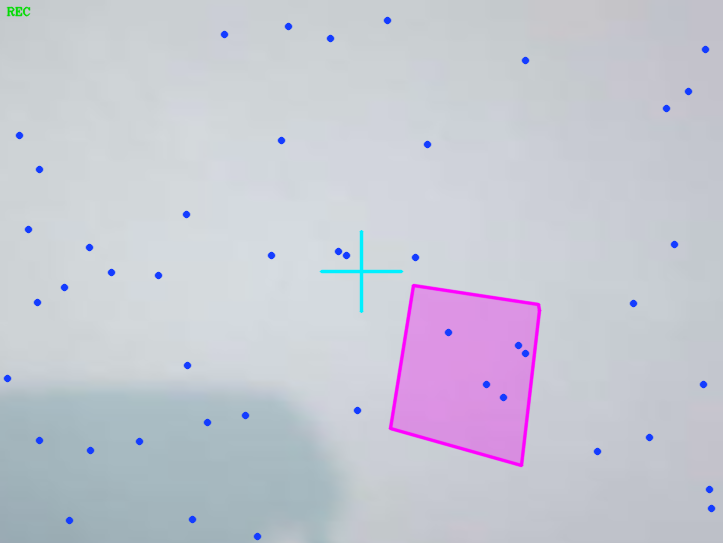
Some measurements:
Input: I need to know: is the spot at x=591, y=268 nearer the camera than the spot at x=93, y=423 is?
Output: no
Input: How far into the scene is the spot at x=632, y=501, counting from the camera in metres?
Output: 0.271 meters
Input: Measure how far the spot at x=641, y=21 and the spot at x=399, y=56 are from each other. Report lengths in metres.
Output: 0.076 meters
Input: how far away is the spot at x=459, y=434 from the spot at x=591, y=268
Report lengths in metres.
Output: 0.059 meters
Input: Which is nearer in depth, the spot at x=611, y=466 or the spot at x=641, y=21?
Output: the spot at x=611, y=466
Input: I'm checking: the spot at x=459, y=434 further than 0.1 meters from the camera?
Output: yes
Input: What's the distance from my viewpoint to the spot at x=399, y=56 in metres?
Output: 0.302 meters
